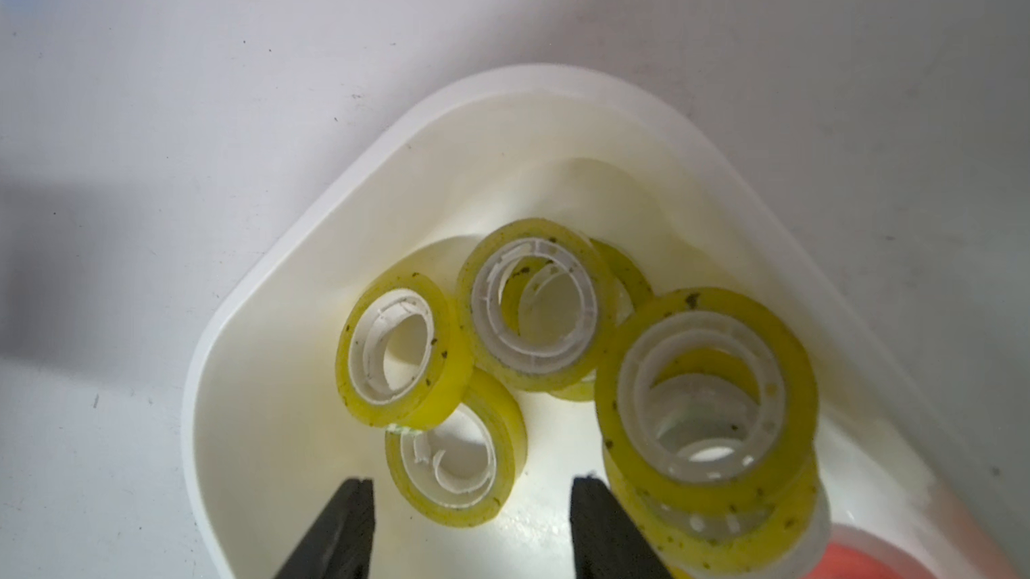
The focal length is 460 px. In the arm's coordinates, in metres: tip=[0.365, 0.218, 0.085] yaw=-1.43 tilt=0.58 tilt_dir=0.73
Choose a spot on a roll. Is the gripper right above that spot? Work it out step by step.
Roll: pixel (540, 368)
Going straight down, the gripper lands at: (539, 393)
Offset right in the image ≈ 0.007 m
Offset up in the image ≈ 0.018 m
Image right, in the arm's axes = (cos(yaw), sin(yaw)) = (cos(-1.43), sin(-1.43)) = (0.140, -0.990)
Image up, in the arm's axes = (-sin(yaw), cos(yaw)) = (0.990, 0.140)
Move = offset right · image right + offset up · image up = 0.007 · (0.140, -0.990) + 0.018 · (0.990, 0.140) = (0.019, -0.004) m
Goal = tip + move = (0.365, 0.218) + (0.019, -0.004) = (0.384, 0.214) m
Length of the move = √(0.019² + (-0.004)²) = 0.019 m
Lined up (within 0.02 m)? 0.019 < 0.02, so yes
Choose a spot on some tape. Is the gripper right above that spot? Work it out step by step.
Tape: pixel (400, 298)
Going straight down, the gripper lands at: (539, 393)
Offset right in the image ≈ -0.048 m
Offset up in the image ≈ 0.032 m
Image right, in the arm's axes = (cos(yaw), sin(yaw)) = (cos(-1.43), sin(-1.43)) = (0.140, -0.990)
Image up, in the arm's axes = (-sin(yaw), cos(yaw)) = (0.990, 0.140)
Move = offset right · image right + offset up · image up = -0.048 · (0.140, -0.990) + 0.032 · (0.990, 0.140) = (0.025, 0.052) m
Goal = tip + move = (0.365, 0.218) + (0.025, 0.052) = (0.390, 0.270) m
Length of the move = √(0.025² + 0.052²) = 0.058 m
Lined up (within 0.02 m)? 0.058 ≥ 0.02, so no
